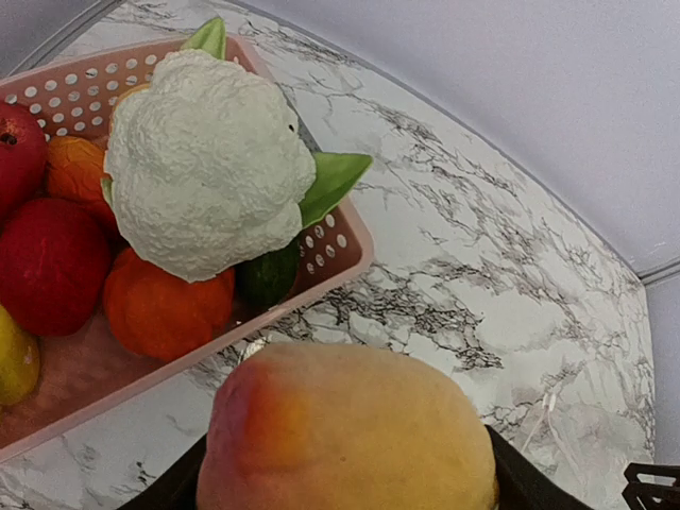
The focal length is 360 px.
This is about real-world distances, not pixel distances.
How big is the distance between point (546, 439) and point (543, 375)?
7.7cm

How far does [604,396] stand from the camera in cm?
42.3

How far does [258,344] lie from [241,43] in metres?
0.223

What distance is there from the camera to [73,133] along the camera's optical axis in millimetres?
209

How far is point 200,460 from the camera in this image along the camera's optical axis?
6.7 cm

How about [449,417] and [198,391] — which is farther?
[198,391]

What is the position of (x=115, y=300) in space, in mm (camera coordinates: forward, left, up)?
(156, 117, -19)

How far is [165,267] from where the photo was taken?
0.143 meters

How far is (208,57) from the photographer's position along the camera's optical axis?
0.150 meters

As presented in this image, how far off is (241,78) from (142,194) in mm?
68

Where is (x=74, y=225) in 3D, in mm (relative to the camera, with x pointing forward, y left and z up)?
(150, 142, 19)

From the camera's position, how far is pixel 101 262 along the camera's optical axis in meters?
0.162

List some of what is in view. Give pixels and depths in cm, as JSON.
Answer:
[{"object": "white cauliflower", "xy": [202, 159], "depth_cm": 13.1}, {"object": "orange", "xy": [165, 308], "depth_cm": 15.5}, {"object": "red fruit", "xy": [48, 266], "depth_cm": 13.4}, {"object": "pink basket", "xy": [345, 250], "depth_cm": 21.8}, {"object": "pink blush", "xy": [351, 425], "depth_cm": 6.0}]

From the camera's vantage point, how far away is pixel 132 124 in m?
0.126

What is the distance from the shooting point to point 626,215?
0.551 m

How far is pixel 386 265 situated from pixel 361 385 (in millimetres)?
255

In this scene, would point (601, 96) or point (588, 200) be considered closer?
point (601, 96)

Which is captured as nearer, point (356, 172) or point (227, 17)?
point (356, 172)
